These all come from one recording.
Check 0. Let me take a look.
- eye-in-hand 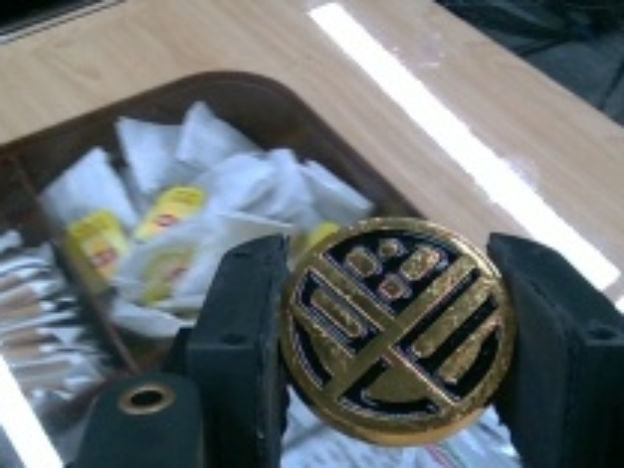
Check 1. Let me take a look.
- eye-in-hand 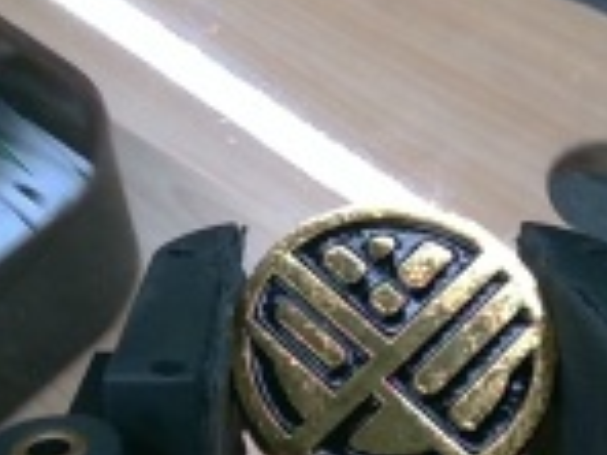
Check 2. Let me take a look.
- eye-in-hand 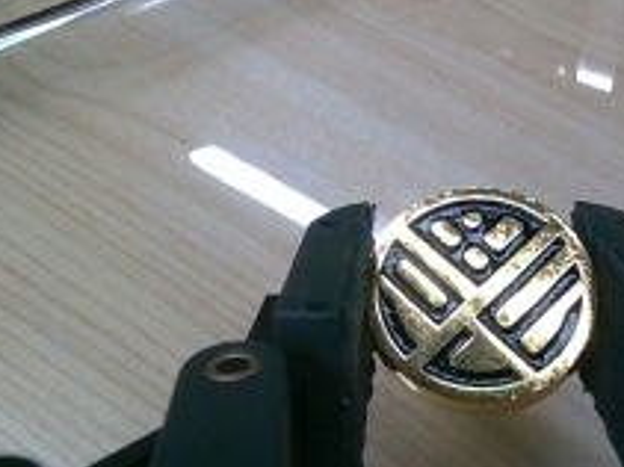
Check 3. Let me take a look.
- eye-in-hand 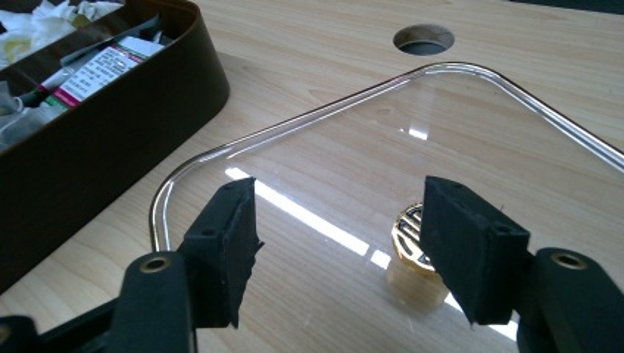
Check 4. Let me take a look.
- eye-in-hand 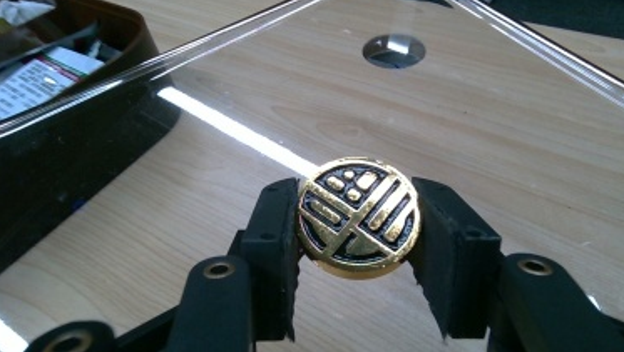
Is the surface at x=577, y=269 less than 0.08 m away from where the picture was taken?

Nope

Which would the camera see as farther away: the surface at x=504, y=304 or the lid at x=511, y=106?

The lid at x=511, y=106 is more distant.

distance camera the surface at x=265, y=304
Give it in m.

Looks like 0.073 m.

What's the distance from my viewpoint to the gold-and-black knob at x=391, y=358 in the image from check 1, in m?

0.079 m.

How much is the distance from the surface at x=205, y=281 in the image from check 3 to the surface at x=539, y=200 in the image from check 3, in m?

That's roughly 0.174 m.

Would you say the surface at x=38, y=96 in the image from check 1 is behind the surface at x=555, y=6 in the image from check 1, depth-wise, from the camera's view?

Nope

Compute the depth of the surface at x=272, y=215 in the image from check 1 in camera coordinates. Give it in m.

I'd say 0.314 m.

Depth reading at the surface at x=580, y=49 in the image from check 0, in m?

The camera is 1.624 m from the surface at x=580, y=49 in the image from check 0.

